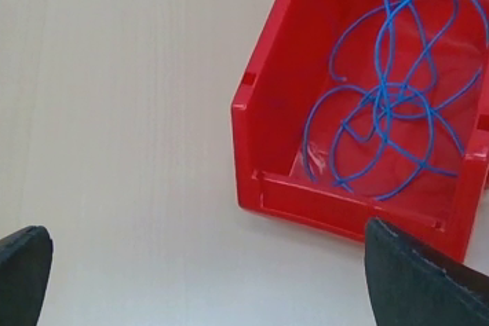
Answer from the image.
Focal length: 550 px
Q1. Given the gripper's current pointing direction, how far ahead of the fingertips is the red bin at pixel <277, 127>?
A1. 12.9 cm.

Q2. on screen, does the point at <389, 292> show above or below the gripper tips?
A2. In the image, the point at <389, 292> is below the gripper tips.

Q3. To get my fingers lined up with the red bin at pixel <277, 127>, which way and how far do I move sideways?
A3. About 3.5 cm to the right.

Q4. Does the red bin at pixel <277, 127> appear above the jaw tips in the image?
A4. Yes.

